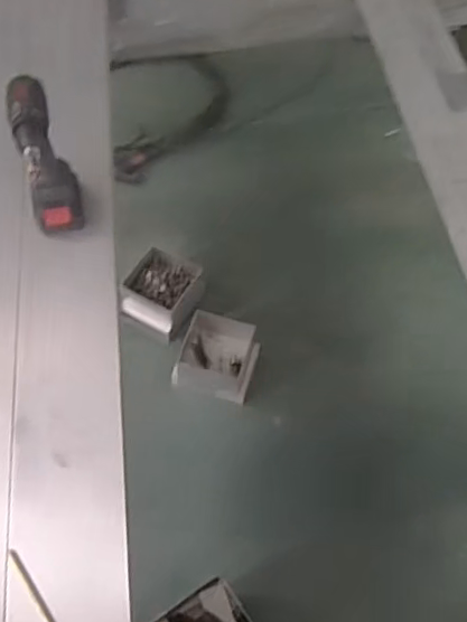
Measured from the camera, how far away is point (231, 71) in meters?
1.977

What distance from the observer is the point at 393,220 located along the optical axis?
1696 millimetres

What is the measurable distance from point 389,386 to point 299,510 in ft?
1.171

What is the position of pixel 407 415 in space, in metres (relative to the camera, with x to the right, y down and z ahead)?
(0.399, 0.241, 1.478)

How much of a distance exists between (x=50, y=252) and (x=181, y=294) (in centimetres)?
59.1

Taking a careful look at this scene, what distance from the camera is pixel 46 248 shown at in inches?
40.33

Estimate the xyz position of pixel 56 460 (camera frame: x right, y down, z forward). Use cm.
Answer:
(-23.6, 19.9, 84.7)

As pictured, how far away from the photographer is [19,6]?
1311mm

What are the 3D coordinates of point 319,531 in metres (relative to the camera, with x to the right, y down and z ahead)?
(0.193, 0.495, 1.419)

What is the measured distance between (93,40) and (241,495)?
1000 millimetres

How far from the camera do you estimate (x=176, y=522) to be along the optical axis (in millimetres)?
1437

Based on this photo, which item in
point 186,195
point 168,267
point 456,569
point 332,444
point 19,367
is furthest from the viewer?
point 186,195

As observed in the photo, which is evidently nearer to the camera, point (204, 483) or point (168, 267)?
point (204, 483)

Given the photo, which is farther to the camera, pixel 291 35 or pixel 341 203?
pixel 341 203

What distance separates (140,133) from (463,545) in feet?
4.641

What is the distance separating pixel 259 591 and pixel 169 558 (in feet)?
0.690

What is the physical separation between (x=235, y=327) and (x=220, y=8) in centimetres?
69.6

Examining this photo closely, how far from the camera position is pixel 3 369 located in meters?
0.922

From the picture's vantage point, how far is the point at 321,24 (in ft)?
4.864

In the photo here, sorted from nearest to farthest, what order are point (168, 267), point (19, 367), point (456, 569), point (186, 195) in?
point (19, 367), point (456, 569), point (168, 267), point (186, 195)

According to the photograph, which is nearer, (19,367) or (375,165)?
(19,367)

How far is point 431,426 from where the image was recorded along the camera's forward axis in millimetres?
1461

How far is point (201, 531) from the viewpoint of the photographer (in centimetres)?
143.5
